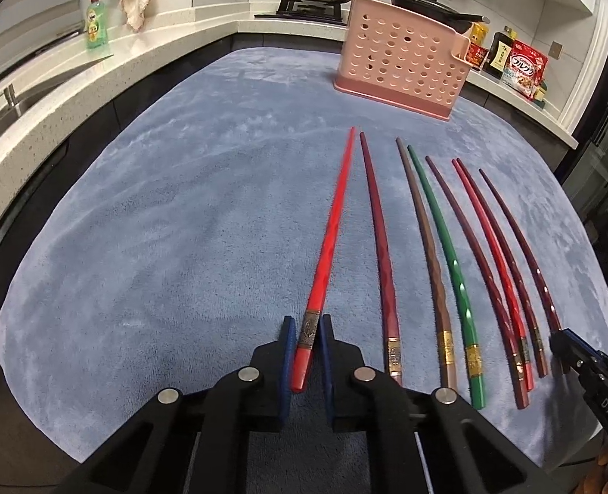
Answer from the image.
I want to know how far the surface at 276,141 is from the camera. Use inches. 8.6
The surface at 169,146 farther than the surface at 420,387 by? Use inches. 3.5
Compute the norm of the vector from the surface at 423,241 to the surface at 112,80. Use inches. 15.3
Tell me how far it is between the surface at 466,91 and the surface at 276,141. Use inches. 30.3
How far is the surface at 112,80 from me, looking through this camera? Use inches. 8.6
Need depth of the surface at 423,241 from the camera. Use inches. 6.7
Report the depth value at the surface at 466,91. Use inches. 23.9
